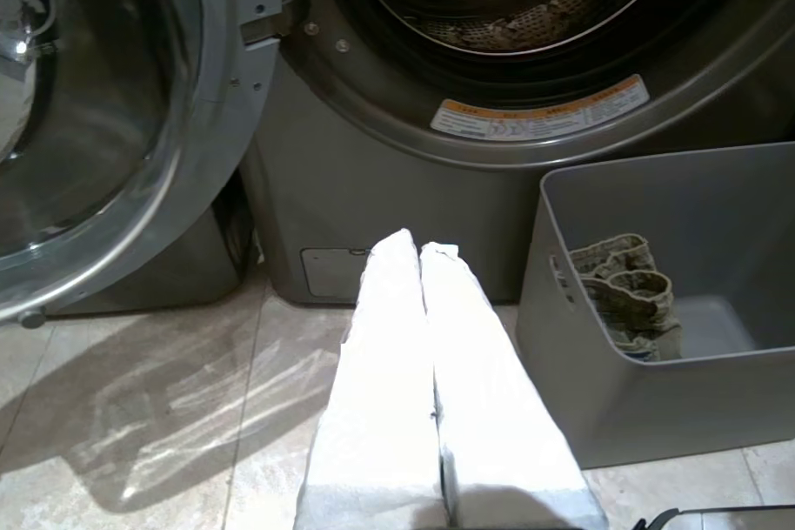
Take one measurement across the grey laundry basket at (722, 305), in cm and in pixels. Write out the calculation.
Actual size ≈ 36.3 cm
Edge pixels: (703, 151), (740, 445)
Size in the image = √((740 − 703)² + (445 − 151)²) = 296 px
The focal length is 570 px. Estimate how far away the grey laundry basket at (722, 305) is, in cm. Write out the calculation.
Distance = focal length × actual size ÷ size in the image = 570 × 36.3 ÷ 296 = 69.9 cm
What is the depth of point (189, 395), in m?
0.820
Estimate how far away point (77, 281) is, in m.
0.515
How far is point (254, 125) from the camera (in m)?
0.536
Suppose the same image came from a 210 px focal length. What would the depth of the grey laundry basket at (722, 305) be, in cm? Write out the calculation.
Distance = focal length × actual size ÷ size in the image = 210 × 36.3 ÷ 296 = 25.8 cm
